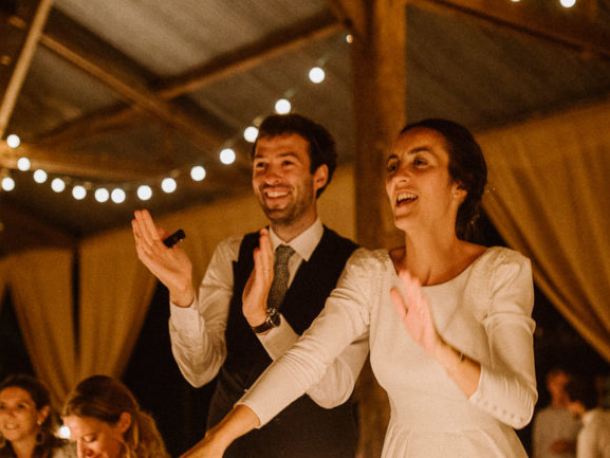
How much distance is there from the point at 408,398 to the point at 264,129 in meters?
0.80

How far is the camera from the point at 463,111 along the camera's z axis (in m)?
6.48

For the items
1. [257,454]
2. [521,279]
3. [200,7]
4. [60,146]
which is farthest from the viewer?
[60,146]

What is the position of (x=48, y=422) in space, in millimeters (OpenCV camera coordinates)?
(-1004, 758, 3544)

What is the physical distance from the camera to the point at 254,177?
2203mm

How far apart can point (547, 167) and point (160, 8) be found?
3.21 m

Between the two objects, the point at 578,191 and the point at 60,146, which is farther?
the point at 60,146

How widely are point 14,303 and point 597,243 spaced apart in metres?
8.24

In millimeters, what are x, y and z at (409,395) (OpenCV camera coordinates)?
(193, 306, 1649)

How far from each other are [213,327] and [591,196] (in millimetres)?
4024

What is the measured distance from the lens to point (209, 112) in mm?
8217

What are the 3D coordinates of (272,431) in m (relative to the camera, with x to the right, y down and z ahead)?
(-0.07, 0.46, 2.03)

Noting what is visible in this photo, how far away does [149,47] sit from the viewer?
7682 millimetres

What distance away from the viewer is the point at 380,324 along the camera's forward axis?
1731mm

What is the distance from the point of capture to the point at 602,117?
18.7 ft

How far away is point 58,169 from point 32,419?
4799mm

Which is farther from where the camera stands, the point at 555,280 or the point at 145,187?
the point at 145,187

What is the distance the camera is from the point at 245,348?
2133 millimetres

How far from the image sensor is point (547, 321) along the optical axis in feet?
21.7

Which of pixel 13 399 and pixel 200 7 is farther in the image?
pixel 200 7

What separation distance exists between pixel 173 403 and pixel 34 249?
9.41 feet

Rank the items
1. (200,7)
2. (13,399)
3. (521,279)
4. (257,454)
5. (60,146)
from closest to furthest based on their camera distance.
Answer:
(521,279)
(257,454)
(13,399)
(200,7)
(60,146)

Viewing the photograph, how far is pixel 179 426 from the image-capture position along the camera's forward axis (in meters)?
9.82
